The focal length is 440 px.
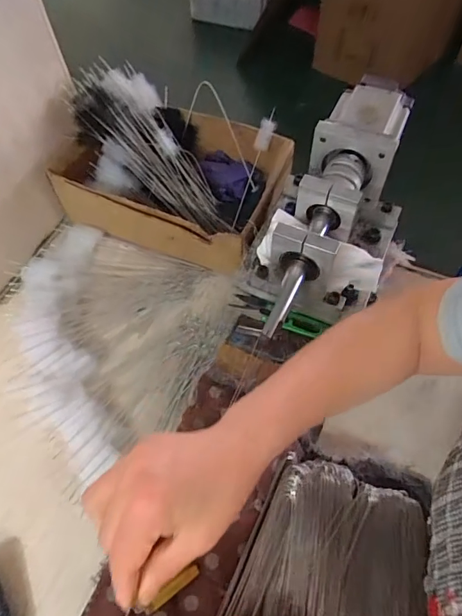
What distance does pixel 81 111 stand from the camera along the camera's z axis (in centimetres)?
56.8

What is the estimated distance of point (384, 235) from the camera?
53.4 cm

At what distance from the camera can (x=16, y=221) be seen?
0.576 metres

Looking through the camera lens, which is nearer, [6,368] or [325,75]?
[6,368]

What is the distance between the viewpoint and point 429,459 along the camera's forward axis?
0.468 metres

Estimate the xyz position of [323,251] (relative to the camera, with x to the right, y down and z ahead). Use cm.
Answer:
(8.2, -5.1, 39.4)

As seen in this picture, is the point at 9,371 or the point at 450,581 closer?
the point at 450,581

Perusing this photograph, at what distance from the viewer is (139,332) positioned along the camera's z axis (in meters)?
0.554

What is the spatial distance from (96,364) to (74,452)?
106 mm

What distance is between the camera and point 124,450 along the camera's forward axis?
18.16 inches

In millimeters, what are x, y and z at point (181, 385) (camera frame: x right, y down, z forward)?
(-57, 90, 514)

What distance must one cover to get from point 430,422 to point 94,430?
36.9 centimetres

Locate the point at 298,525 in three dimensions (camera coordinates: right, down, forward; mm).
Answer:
(58, 188, 381)

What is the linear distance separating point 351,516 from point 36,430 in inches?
12.89

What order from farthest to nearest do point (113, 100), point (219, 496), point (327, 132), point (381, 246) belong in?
point (113, 100)
point (381, 246)
point (327, 132)
point (219, 496)

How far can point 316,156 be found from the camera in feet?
1.623

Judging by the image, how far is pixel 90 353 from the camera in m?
0.521

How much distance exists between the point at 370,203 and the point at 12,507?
50.7 cm

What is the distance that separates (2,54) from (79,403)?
388 mm

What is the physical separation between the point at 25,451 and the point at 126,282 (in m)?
0.235

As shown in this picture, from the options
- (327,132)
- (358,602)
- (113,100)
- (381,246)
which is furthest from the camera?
(113,100)

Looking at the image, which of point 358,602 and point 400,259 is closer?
point 358,602

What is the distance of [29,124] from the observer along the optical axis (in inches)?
21.39
